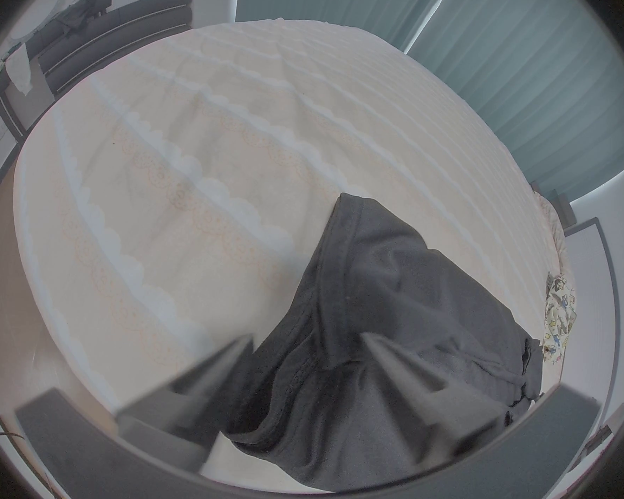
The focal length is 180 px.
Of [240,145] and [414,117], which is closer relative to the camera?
[240,145]

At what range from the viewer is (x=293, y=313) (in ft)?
0.35

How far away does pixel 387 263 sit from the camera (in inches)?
5.71

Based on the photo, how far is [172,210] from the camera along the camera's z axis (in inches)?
3.96

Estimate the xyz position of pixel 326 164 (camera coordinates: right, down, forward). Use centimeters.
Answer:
(1.3, -7.3, 15.0)

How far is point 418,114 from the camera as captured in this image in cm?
26.4

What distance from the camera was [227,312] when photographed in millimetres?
96

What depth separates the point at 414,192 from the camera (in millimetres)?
178

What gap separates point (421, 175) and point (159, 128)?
281mm

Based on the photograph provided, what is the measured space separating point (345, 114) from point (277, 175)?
136 mm

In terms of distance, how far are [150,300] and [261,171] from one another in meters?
0.12

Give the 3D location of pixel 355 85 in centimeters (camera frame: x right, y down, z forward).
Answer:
(7.2, -26.2, 22.6)

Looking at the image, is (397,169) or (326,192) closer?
(326,192)

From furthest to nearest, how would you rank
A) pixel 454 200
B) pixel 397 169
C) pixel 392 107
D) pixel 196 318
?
pixel 392 107 > pixel 454 200 > pixel 397 169 > pixel 196 318

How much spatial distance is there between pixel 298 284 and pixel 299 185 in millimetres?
74

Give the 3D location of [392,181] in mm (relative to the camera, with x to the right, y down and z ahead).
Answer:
(82, -69, 171)

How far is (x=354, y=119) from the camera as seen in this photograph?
0.615 ft

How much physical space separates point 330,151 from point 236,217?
106 mm

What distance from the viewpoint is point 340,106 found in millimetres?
189

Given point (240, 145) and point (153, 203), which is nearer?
point (153, 203)

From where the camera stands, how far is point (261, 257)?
0.366 ft

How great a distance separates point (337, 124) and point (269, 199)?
0.13 meters

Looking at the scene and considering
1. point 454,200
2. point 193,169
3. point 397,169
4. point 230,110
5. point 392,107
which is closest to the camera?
point 193,169
